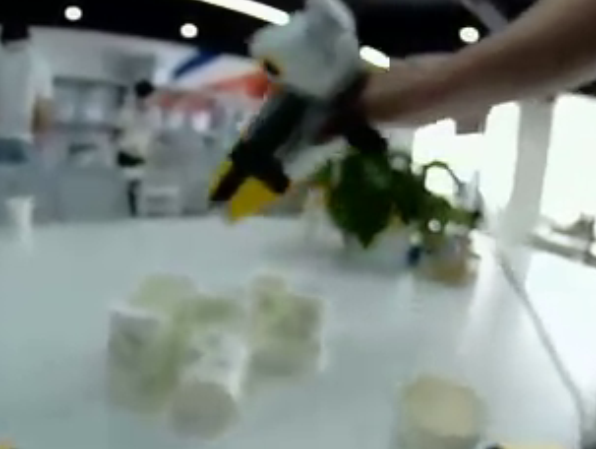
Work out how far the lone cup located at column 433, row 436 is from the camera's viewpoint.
The camera is 22.7 cm from the lone cup located at column 433, row 436.
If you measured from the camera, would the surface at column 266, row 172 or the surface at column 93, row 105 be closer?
The surface at column 266, row 172 is nearer.
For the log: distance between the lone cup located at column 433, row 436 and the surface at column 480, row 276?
About 94.3 cm, straight-line.
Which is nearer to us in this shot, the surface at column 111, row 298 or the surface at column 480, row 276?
The nearer one is the surface at column 111, row 298.
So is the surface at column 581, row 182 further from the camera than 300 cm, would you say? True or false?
true
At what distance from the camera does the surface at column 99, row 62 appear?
It's 450.4 cm away.
